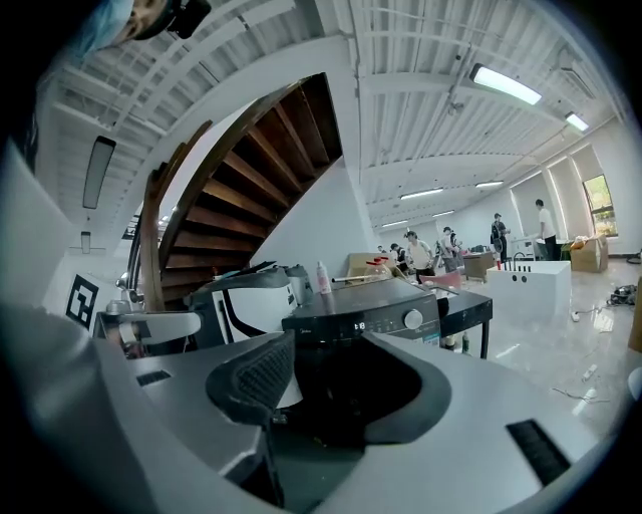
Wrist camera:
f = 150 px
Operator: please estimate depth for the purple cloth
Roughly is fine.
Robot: This image doesn't seem to have a purple cloth in it.
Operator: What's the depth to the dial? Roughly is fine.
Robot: 0.4m
